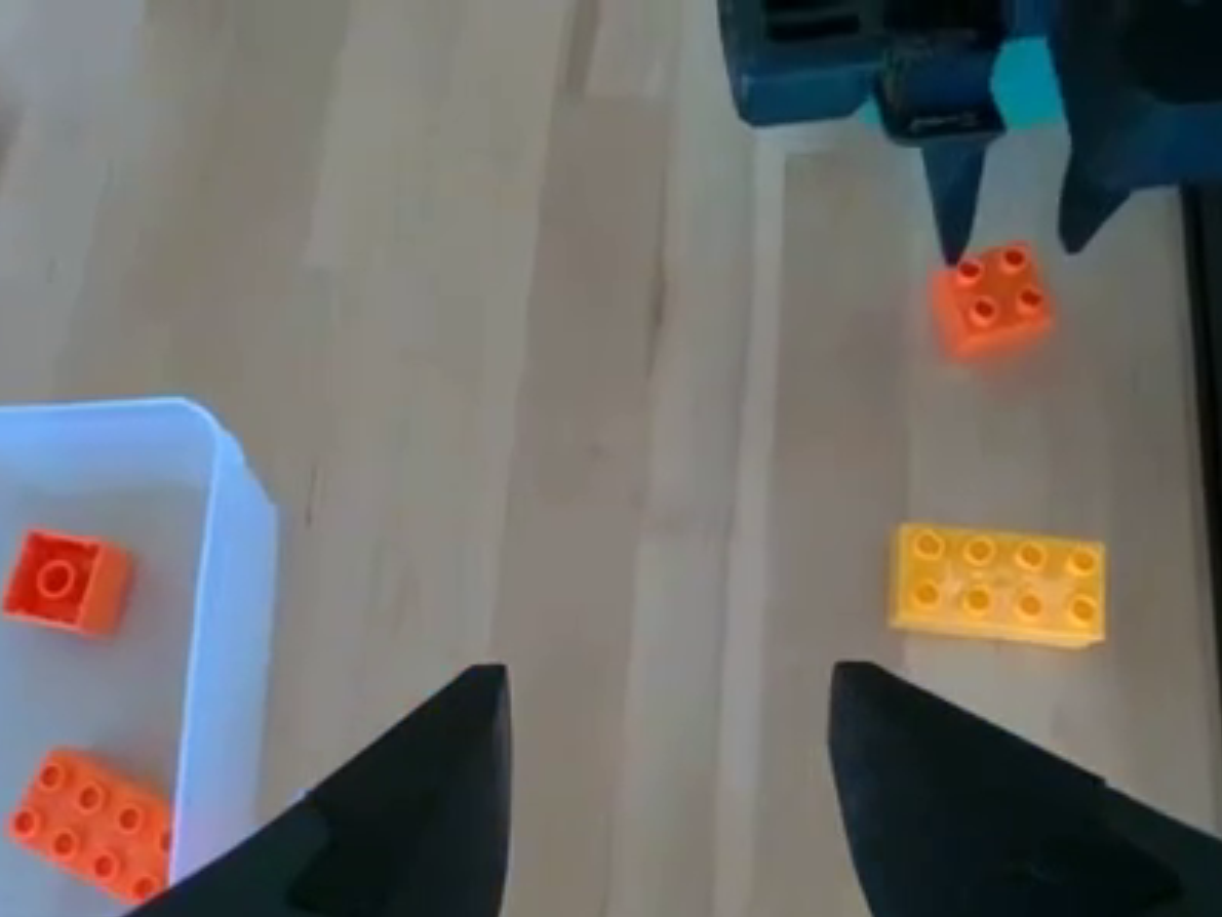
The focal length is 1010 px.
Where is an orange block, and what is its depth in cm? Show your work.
Location: (90, 820)
Edges: (74, 875), (128, 778)
Apparent size = √((128 - 74)² + (875 - 778)²) = 111 px
Actual size ≈ 3.4 cm
Depth = focal length · actual size / apparent size = 1010 · 3.4 / 111 = 30.9 cm
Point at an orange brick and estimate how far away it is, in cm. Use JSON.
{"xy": [989, 293], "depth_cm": 35.4}
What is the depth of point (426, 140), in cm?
41.3
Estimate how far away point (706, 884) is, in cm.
32.6
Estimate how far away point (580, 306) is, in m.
0.39
